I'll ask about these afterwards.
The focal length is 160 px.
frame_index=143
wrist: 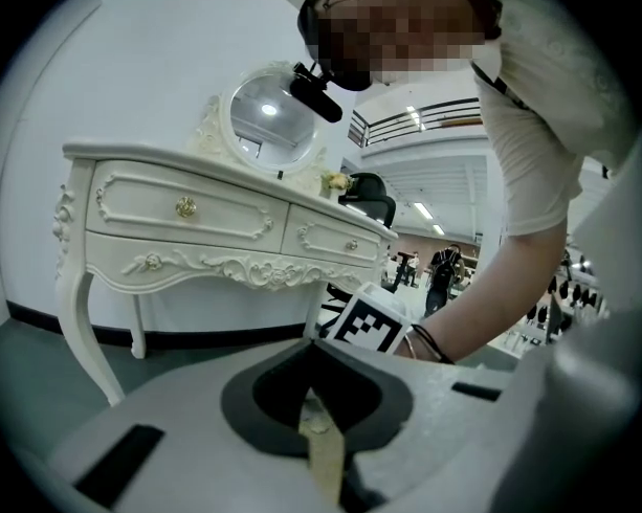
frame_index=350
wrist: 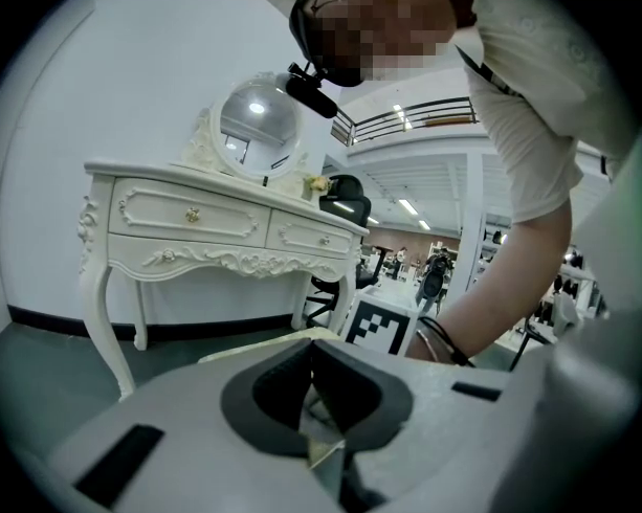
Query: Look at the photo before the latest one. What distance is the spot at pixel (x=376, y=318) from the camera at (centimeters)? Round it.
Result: 14 cm
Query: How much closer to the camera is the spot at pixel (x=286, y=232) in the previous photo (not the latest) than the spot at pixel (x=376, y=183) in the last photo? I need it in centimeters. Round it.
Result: 358 cm
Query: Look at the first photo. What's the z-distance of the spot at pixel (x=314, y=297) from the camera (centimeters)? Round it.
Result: 95 cm
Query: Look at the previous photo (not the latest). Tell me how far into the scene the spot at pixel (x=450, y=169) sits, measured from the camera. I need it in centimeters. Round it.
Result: 236 cm
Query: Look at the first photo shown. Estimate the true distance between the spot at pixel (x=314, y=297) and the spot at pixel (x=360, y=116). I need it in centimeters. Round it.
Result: 410 cm
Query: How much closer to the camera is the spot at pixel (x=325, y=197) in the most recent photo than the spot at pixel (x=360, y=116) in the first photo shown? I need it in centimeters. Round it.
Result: 178 cm
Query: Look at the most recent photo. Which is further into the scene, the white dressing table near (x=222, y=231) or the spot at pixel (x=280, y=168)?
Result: the spot at pixel (x=280, y=168)
